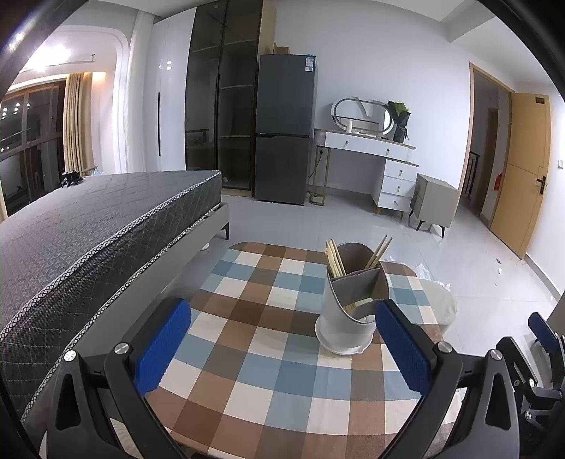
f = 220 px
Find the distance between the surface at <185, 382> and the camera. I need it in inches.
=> About 10.9 inches from the camera.
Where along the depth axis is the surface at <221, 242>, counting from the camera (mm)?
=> 1346 millimetres, roughly.
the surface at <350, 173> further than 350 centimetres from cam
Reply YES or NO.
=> NO
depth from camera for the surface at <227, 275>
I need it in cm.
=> About 53.3 centimetres.
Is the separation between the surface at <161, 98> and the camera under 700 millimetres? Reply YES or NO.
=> NO
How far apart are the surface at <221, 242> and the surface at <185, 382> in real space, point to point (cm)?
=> ~111.5 centimetres
